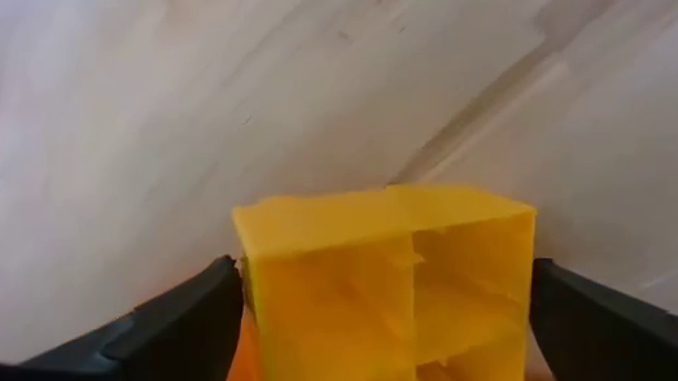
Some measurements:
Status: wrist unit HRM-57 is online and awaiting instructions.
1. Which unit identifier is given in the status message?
HRM-57
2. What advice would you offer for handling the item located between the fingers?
Grip it gently by its outer sides, as its thin walls could bend under excessive pressure.
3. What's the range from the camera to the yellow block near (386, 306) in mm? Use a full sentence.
The camera is separated from the yellow block near (386, 306) by 92 millimeters.
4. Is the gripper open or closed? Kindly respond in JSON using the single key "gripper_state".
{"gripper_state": "open"}
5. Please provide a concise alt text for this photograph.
A hollow yellow object with internal dividers sits between two dark gripper fingers above a pale surface.
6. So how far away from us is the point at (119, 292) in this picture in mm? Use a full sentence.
As far as I can tell, the point at (119, 292) is 171 millimeters from the camera.
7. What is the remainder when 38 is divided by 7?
The remainder is 3, since 7 multiplied by 5 is 35.
